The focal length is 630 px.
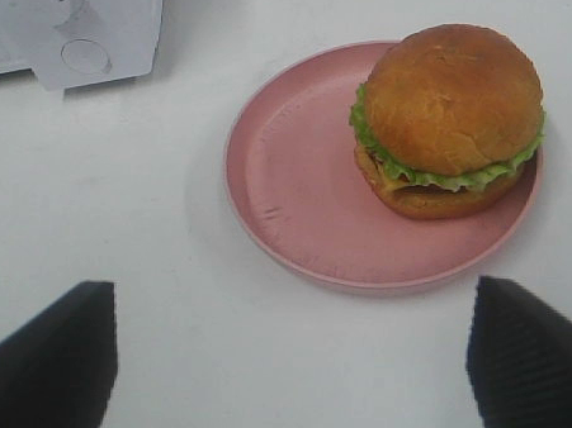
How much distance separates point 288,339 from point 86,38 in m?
0.275

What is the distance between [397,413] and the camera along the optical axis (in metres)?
0.344

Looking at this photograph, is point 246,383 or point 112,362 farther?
point 246,383

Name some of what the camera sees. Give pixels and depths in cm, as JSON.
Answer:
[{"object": "burger", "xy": [449, 118], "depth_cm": 34.6}, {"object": "pink plate", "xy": [293, 198], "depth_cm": 43.1}]

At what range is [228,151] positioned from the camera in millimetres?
445

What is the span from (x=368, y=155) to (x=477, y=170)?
0.067 meters

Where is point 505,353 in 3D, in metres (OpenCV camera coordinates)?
(0.036, 0.023, 0.106)

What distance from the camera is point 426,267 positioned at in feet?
1.266

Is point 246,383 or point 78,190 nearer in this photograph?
point 246,383

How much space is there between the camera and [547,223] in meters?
0.394

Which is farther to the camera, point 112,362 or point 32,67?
point 32,67

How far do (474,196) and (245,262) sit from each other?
14.9cm

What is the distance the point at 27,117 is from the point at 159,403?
0.937 ft

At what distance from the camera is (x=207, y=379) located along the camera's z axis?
0.374m

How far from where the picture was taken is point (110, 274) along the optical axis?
0.427 m

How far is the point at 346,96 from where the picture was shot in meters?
0.479

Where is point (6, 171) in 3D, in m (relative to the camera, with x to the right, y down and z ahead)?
(-0.217, -0.034, 0.498)

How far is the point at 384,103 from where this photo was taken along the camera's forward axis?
358 mm
